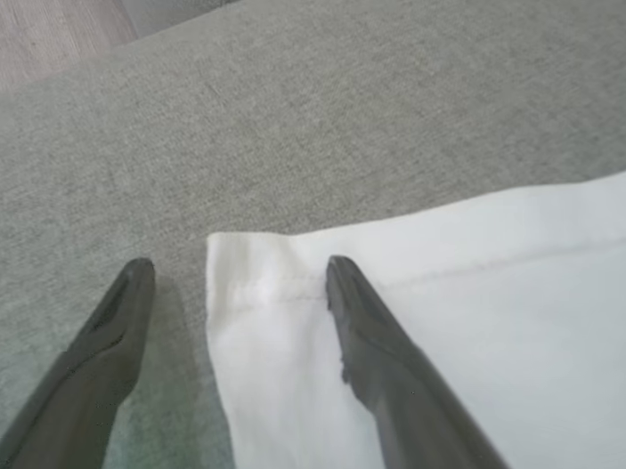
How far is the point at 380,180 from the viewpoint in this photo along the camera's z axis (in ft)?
0.385

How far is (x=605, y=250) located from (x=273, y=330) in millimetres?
77

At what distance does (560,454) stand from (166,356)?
0.272 ft

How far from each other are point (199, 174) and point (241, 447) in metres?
0.068

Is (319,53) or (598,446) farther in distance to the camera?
(319,53)

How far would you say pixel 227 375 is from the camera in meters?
0.092

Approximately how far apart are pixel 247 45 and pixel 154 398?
4.45 inches

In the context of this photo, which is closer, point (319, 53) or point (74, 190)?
point (74, 190)

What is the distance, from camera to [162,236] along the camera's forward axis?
0.352 feet

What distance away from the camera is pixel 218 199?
11.3cm

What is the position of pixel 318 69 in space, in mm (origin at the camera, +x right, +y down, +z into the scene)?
(1, -51, 137)

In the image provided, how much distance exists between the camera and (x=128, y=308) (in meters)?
0.083

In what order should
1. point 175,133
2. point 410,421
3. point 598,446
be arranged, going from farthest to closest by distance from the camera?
point 175,133
point 598,446
point 410,421

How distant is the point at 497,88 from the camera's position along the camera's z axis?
5.20 inches

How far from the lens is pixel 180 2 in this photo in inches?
11.49

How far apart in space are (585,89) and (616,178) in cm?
3.0

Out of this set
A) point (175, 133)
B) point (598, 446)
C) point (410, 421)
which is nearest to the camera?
point (410, 421)

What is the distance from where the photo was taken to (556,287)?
0.340 ft

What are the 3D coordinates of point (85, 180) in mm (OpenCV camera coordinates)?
(-65, -16, 115)

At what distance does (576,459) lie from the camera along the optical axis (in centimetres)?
9.2

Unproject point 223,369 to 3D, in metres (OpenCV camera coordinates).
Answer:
(-0.020, 0.030, 0.093)

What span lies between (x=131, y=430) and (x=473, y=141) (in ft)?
0.363
